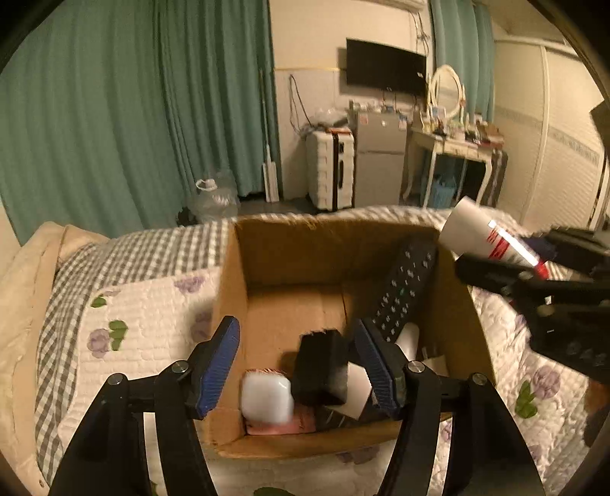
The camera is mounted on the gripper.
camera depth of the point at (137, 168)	115 cm
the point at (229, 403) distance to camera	15 cm
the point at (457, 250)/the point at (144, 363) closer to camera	the point at (457, 250)
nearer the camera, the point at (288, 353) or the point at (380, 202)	the point at (288, 353)
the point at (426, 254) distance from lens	22 cm
